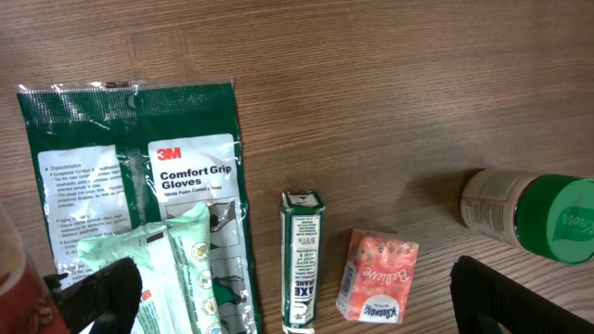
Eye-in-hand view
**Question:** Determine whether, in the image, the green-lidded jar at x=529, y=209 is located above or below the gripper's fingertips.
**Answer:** above

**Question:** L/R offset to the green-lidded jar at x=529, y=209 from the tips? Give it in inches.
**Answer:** right by 7

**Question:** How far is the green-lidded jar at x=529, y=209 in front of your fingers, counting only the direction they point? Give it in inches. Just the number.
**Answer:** 5

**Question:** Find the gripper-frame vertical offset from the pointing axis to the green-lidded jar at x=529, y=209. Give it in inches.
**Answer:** down by 2

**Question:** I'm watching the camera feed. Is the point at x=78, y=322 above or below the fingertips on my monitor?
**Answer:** below

